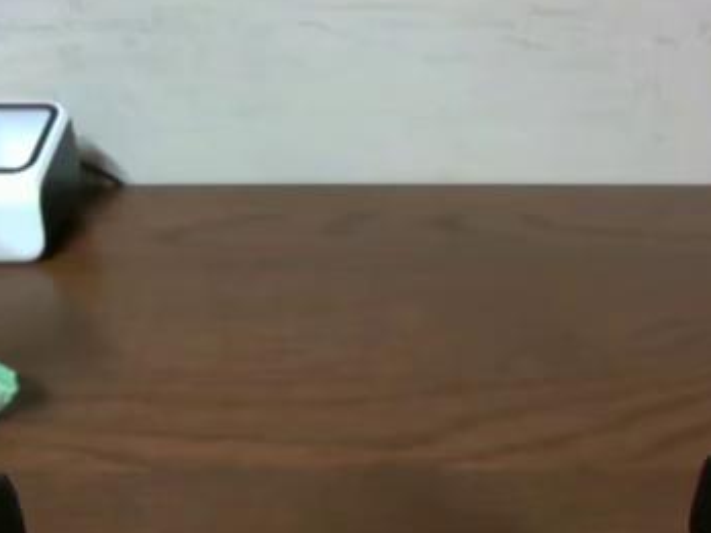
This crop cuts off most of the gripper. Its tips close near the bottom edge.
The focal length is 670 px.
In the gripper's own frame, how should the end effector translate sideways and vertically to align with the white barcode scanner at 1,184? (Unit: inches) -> 9.5 left, then 2.2 down
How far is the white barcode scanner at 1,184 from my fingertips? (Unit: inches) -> 17.7
